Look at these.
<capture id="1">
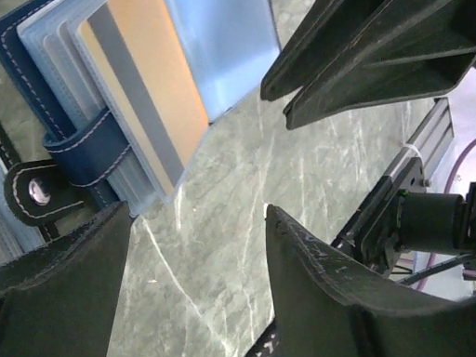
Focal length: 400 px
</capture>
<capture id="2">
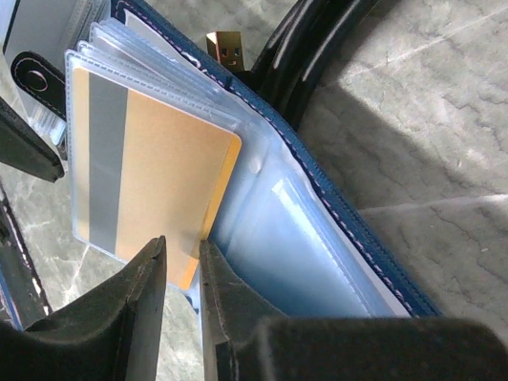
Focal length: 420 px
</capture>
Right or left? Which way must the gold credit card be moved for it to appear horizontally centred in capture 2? right
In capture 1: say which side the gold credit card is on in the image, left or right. left
